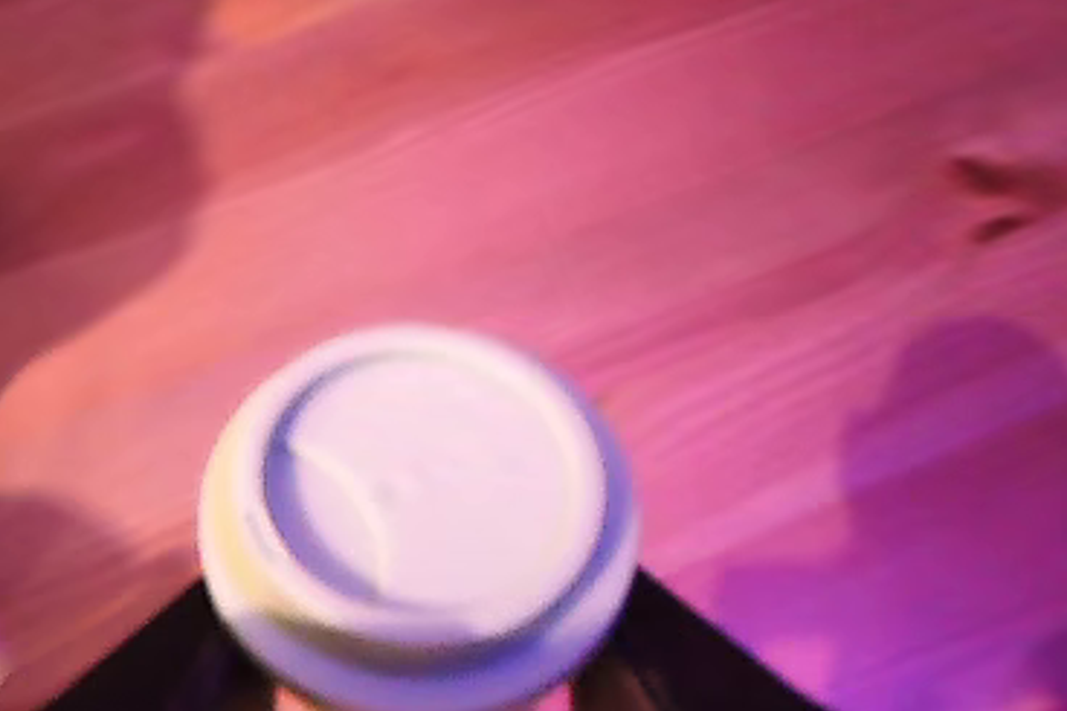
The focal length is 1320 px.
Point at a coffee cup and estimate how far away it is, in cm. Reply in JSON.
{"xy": [416, 500], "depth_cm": 9.5}
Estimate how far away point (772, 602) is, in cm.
31.3
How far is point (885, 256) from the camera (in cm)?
35.8
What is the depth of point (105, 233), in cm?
36.3
